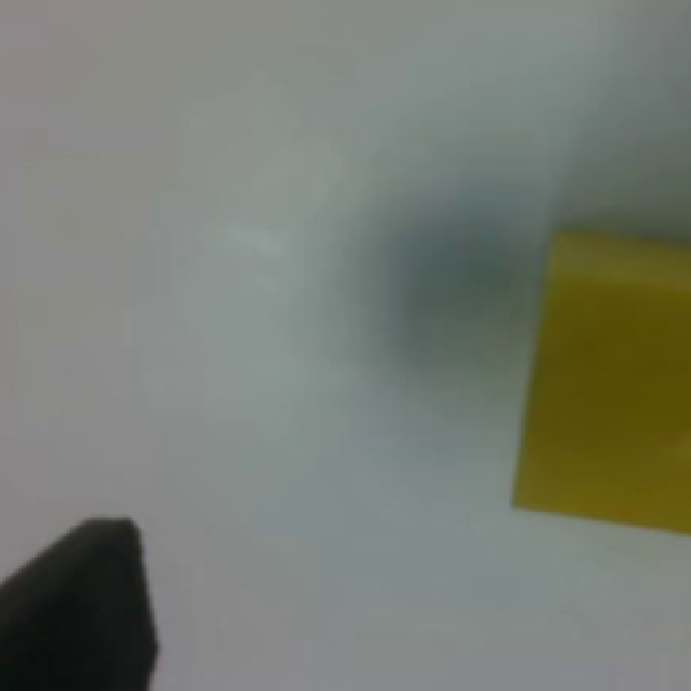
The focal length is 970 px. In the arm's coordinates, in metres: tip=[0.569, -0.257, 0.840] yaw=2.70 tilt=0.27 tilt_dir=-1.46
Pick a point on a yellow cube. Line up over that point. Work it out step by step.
Yellow cube: pixel (656, 389)
Spot straight below the gripper: (511, 417)
Offset right in the picture ≈ 0.023 m
Offset up in the picture ≈ 0.015 m
Picture right, in the arm's axes = (cos(yaw), sin(yaw)) = (cos(2.70), sin(2.70)) = (-0.904, 0.427)
Picture up, in the arm's axes = (-sin(yaw), cos(yaw)) = (-0.427, -0.904)
Move = offset right * picture right + offset up * picture up = 0.023 * (-0.904, 0.427) + 0.015 * (-0.427, -0.904) = (-0.027, -0.004) m
New position = tip + move = (0.569, -0.257) + (-0.027, -0.004) = (0.542, -0.261) m
Distance to move = sqrt((-0.027)^2 + (-0.004)^2) = 0.027 m
Lined up before the move (within 0.02 m)? 0.027 >= 0.02, so no
